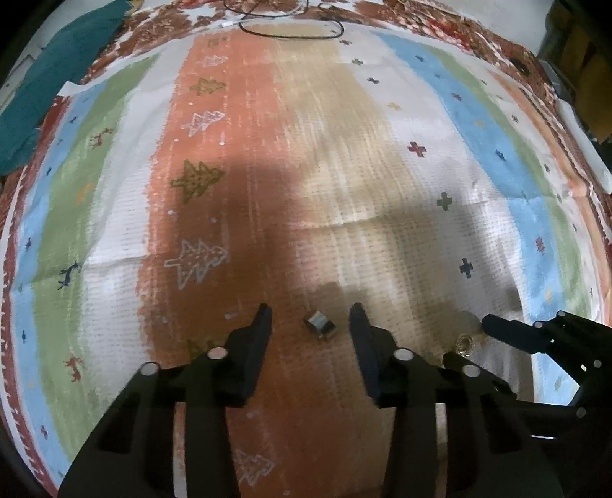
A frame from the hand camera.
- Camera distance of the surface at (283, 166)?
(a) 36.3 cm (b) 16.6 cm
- b
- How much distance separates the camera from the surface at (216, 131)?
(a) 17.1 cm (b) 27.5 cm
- a
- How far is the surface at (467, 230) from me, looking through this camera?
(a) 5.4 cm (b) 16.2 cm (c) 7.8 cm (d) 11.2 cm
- b
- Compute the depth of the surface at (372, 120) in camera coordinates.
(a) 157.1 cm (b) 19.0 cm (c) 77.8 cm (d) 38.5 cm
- b
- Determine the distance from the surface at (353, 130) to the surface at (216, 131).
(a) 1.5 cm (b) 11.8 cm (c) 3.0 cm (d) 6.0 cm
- b
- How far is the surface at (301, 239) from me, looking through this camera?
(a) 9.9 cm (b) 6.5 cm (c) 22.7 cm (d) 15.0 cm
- d
